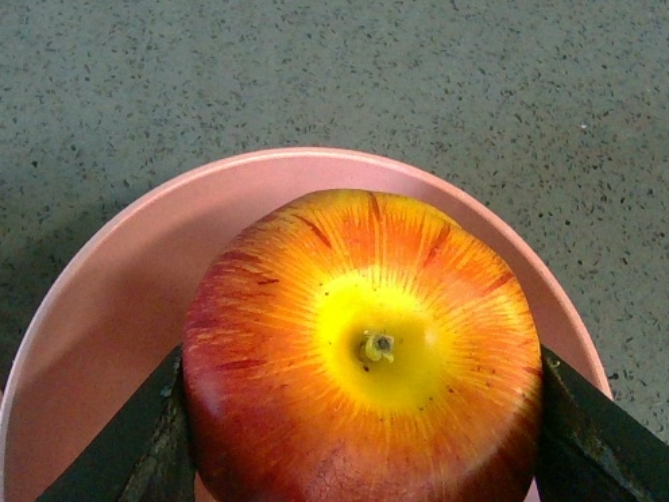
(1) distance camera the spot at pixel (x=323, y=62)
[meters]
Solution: 0.227
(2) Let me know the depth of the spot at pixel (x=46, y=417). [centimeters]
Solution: 10.6
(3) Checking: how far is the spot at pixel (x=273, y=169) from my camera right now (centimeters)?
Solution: 13.6
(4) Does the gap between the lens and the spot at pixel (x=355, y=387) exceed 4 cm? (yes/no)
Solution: Yes.
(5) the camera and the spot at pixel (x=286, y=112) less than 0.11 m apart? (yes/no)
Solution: No.
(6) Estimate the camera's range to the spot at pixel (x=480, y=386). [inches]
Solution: 3.3
